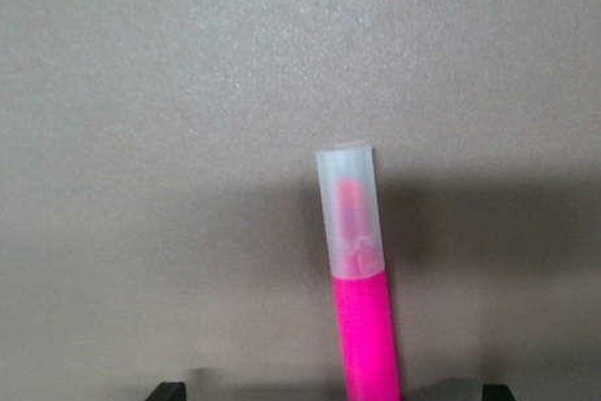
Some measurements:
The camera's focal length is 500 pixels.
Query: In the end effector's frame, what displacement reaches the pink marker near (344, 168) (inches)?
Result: 0 right; 3 up; 1 back
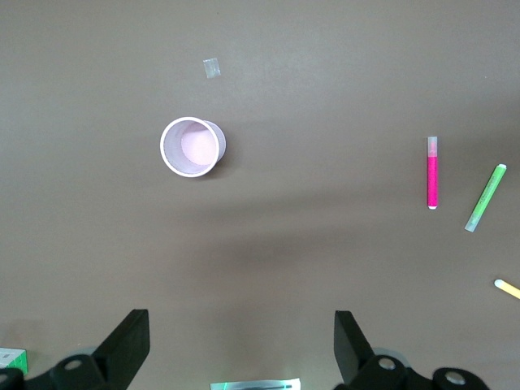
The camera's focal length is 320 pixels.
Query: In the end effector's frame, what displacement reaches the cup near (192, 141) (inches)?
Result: 5 left; 5 up; 16 forward
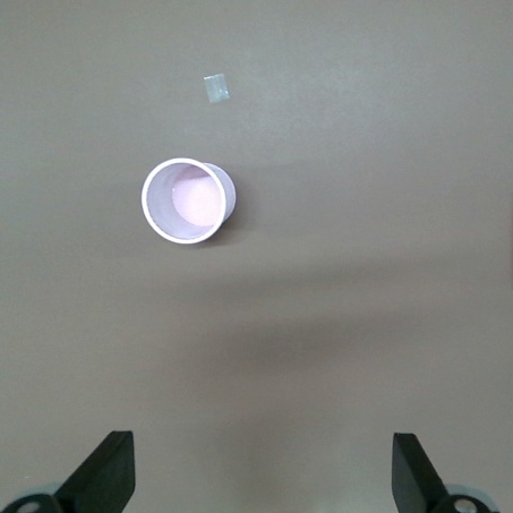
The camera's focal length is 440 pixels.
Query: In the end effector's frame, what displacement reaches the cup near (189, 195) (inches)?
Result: 5 left; 5 up; 16 forward
